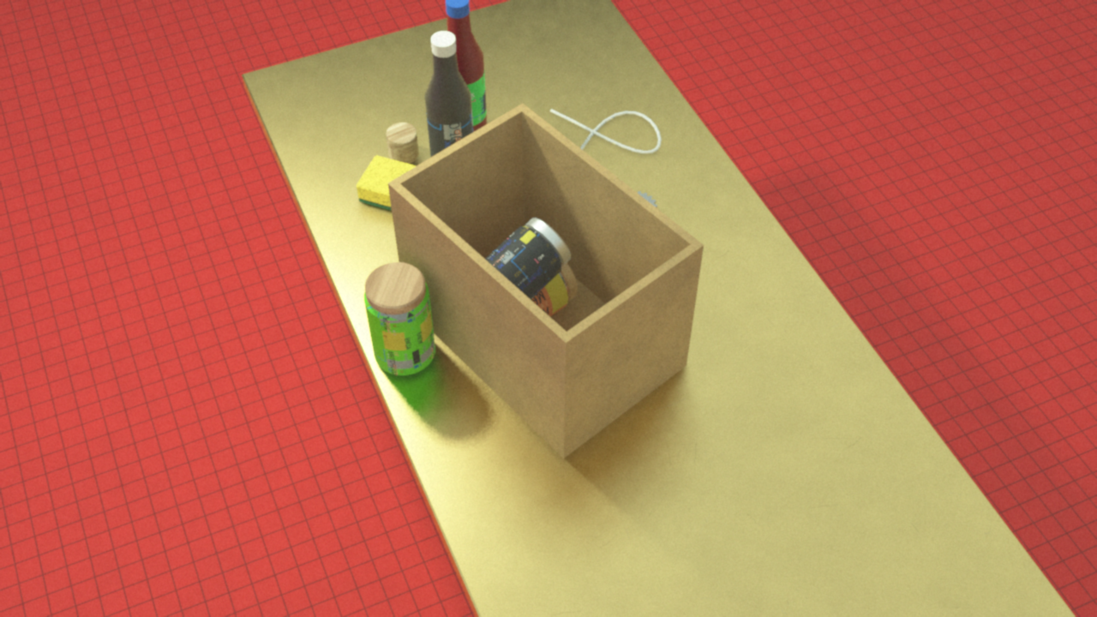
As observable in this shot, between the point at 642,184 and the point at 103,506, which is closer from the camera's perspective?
the point at 642,184

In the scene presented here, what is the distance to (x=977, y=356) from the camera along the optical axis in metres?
2.37

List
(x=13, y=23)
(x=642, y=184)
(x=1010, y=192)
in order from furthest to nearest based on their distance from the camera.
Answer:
(x=13, y=23) > (x=1010, y=192) > (x=642, y=184)

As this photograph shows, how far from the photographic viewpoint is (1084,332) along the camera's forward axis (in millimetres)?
2406

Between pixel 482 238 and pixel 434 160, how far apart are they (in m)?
0.18

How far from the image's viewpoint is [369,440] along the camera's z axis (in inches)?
88.70

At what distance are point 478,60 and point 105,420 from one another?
1073 millimetres

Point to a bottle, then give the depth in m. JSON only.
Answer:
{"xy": [446, 97], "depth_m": 1.606}

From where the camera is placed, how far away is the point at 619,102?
6.006 ft

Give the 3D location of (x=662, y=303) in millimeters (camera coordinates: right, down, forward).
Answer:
(124, -5, 1382)

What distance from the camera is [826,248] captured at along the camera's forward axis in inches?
99.90

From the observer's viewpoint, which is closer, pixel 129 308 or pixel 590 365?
pixel 590 365

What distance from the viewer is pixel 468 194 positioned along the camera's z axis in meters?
1.53

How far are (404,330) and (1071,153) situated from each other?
1.83 metres

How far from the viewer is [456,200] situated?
151.5 cm

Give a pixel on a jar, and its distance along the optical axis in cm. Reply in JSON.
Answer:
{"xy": [399, 318], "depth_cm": 143.7}

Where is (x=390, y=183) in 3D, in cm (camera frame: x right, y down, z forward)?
(-17.8, -14.0, 142.2)

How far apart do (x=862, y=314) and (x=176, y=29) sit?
5.585ft

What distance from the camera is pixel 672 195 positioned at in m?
1.71
